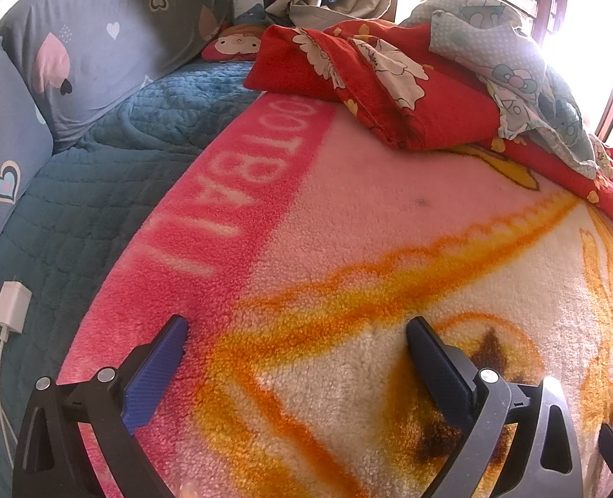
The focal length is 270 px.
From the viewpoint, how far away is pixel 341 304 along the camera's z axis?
0.098 metres

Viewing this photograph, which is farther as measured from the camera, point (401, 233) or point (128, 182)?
point (128, 182)

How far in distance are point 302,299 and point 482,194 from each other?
0.133 meters

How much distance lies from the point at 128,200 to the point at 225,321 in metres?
0.236

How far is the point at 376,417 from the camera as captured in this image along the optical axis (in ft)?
0.245

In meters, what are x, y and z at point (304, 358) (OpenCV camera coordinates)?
(-0.001, 0.038, 0.086)

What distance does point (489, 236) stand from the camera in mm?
119

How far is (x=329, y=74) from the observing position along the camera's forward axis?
0.558 ft

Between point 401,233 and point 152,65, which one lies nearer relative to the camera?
point 401,233

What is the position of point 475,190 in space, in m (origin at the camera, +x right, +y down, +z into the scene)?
(0.108, -0.037, 0.140)

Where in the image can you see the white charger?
(12, 307)

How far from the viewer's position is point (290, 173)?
13.9cm

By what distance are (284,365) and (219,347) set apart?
0.078ft

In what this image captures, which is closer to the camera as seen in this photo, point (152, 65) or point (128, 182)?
point (128, 182)

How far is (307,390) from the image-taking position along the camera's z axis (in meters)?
0.080

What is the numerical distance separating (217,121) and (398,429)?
387 mm

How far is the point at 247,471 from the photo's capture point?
6.2 cm

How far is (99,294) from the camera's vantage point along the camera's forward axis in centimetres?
9.3
